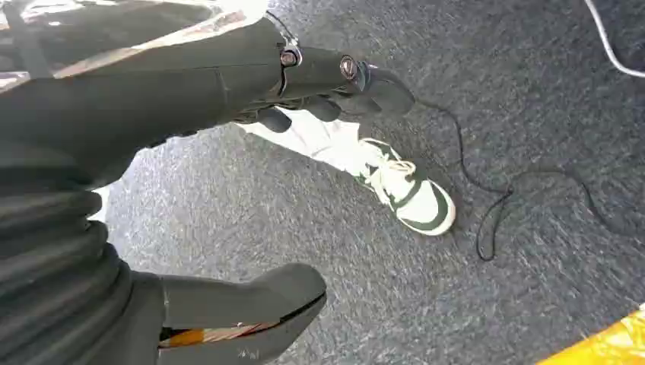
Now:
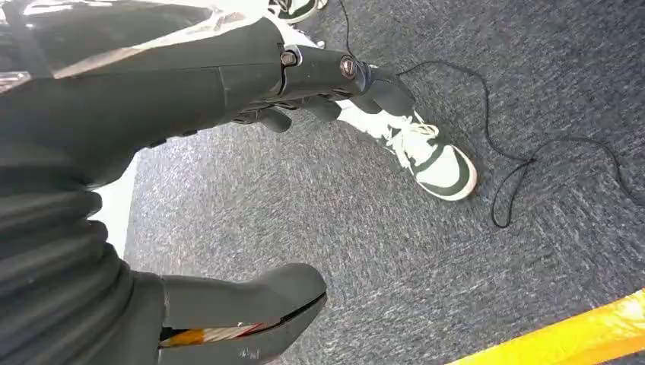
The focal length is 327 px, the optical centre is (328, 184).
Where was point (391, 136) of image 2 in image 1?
[369, 174]
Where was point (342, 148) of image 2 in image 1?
[322, 186]
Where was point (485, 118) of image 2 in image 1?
[460, 152]
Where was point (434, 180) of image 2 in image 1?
[414, 216]
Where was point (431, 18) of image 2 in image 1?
[399, 58]
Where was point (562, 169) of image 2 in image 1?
[538, 199]
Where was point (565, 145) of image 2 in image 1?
[538, 176]
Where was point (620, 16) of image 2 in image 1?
[571, 55]
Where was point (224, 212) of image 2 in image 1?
[202, 257]
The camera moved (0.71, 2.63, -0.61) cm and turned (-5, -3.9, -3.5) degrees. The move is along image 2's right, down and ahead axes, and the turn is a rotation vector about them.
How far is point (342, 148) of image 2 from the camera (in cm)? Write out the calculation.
In image 1: (322, 186)
Lens distortion: small
Corrected for the turn = (322, 186) rotated by (5, 3.9, 3.5) degrees = (345, 158)
Shift in y = 158 - 148 = 10 px
Pixels from centre = 158 - 184 = -26 px
Depth = (focal length * move down - pixels from centre * move ahead) / shift = (327 * 2.63 - (-26) * (-0.61)) / 10 = (860.01 - 15.86) / 10 = 844.15 / 10 = 84.4 cm
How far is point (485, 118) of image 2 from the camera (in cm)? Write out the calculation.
In image 1: (460, 152)
Lens distortion: small
Corrected for the turn = (460, 152) rotated by (5, 3.9, 3.5) degrees = (491, 131)
Shift in y = 131 - 118 = 13 px
Pixels from centre = 131 - 184 = -53 px
Depth = (focal length * move down - pixels from centre * move ahead) / shift = (327 * 2.63 - (-53) * (-0.61)) / 13 = (860.01 - 32.33) / 13 = 827.68 / 13 = 63.7 cm
